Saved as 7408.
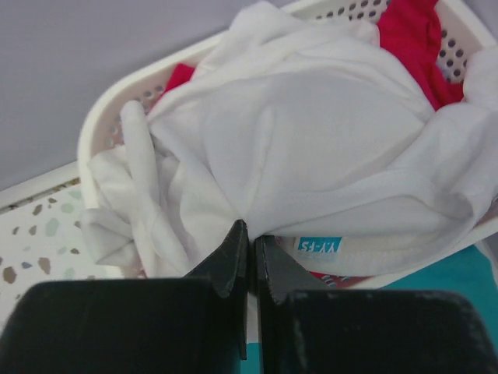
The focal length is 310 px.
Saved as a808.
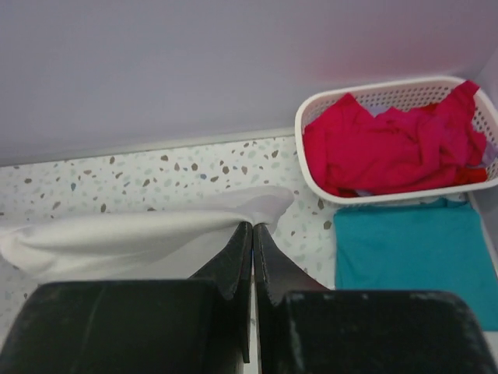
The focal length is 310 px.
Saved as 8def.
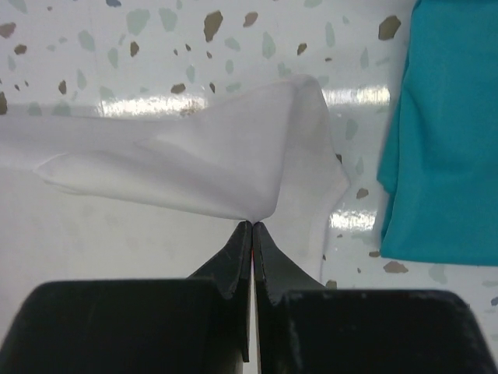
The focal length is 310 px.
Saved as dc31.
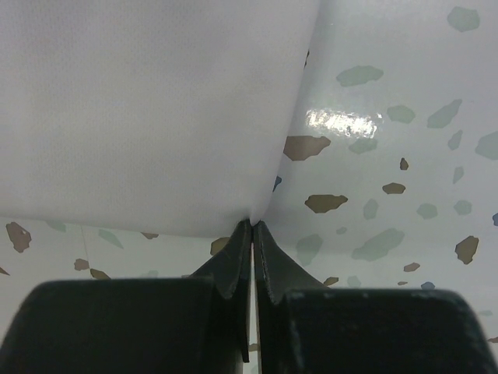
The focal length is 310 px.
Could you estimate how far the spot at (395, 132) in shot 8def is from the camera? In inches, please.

about 9.4 inches

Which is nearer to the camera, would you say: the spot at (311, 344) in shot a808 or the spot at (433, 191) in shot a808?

the spot at (311, 344) in shot a808

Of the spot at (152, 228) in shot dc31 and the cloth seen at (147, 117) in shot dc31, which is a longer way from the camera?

the spot at (152, 228) in shot dc31

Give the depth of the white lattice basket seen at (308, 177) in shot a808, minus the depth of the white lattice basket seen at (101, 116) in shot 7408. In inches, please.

10.7 inches

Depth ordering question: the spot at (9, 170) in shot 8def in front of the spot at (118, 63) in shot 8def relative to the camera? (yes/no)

no

